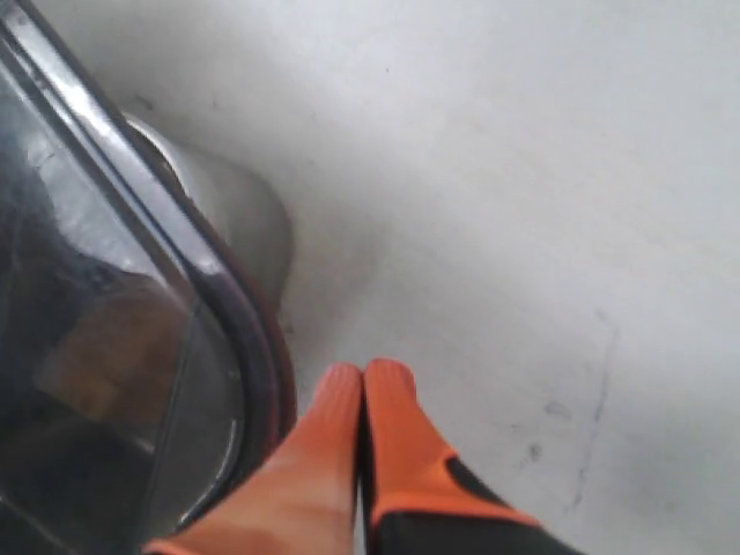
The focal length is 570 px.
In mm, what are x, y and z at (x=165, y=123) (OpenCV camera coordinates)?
(-79, -51, 225)

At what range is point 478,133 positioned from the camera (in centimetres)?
17.6

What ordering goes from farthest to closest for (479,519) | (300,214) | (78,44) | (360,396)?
(78,44) → (300,214) → (360,396) → (479,519)

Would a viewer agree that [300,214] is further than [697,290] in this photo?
Yes

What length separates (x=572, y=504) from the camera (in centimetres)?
17.3

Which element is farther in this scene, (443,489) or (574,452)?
(574,452)

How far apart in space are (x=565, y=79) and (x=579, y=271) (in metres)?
0.055

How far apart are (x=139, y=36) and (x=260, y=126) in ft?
0.221

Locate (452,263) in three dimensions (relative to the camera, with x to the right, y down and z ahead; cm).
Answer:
(2.7, 0.3, 18.2)

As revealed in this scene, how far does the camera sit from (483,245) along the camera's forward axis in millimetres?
178

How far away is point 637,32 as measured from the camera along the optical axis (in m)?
0.156

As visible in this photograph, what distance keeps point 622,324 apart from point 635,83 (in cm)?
6.7

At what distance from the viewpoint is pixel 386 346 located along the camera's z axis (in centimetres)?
19.4

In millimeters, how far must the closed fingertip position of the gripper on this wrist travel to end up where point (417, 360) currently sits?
72

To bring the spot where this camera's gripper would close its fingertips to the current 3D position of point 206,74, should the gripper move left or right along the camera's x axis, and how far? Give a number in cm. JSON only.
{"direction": "left", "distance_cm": 6.0}

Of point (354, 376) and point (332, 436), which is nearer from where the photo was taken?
point (332, 436)

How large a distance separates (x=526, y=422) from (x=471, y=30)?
0.121 metres

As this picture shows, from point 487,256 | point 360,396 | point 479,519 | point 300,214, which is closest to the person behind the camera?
point 479,519

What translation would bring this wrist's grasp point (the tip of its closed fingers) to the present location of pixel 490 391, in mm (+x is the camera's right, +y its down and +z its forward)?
(39, 12, 60)

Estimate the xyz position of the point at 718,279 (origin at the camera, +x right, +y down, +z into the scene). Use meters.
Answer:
(0.093, 0.007, 0.153)

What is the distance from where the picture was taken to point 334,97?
0.194 metres

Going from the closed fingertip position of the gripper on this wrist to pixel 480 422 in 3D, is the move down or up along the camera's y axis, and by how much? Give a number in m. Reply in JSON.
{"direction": "down", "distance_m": 0.022}

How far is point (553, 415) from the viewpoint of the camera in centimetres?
17.3

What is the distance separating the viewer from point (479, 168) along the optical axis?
0.579 feet

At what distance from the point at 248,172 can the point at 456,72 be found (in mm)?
83

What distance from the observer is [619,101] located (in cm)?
16.0

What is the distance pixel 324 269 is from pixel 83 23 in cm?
14.8
